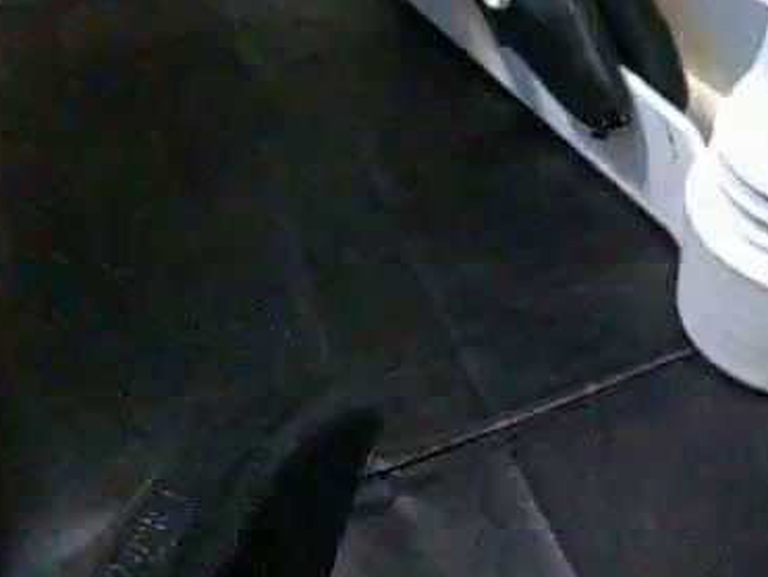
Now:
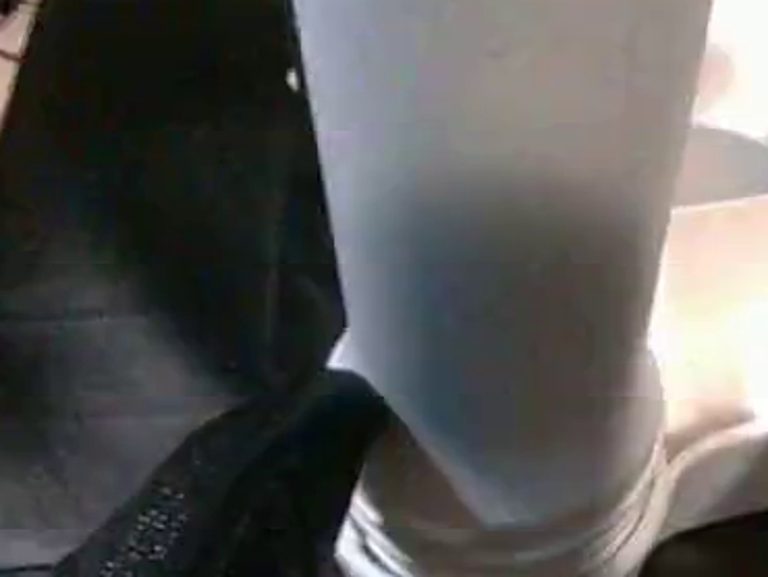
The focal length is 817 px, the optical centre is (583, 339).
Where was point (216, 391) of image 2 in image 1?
hidden
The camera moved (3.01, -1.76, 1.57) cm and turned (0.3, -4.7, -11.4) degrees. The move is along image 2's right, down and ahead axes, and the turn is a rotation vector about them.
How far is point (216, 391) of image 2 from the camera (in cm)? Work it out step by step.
Match in image 1: hidden, so can't triangulate
Depth ≈ 19.5 cm
